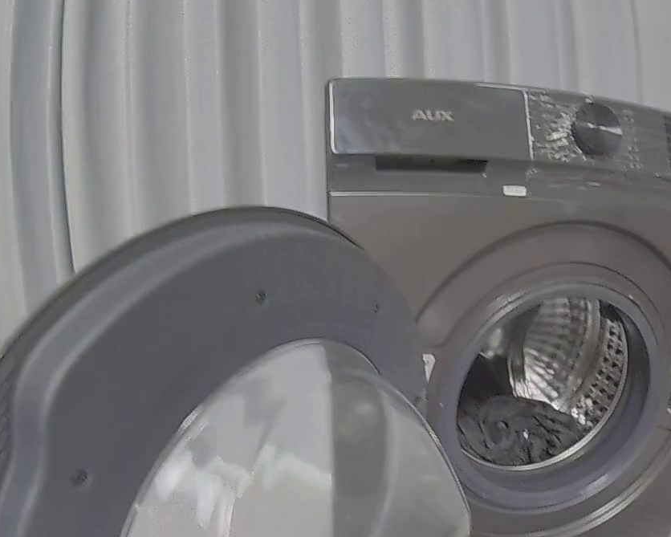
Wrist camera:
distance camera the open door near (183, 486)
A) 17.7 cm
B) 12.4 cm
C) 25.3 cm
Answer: A) 17.7 cm
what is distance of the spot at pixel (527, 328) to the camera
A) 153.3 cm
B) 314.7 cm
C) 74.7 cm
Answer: C) 74.7 cm
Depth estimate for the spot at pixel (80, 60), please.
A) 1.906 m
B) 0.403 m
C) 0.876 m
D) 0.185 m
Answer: C) 0.876 m
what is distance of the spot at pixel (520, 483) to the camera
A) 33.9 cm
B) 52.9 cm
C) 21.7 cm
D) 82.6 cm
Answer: B) 52.9 cm
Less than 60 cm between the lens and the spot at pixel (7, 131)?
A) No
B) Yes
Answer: A) No
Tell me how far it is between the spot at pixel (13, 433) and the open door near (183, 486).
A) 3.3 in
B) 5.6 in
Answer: A) 3.3 in
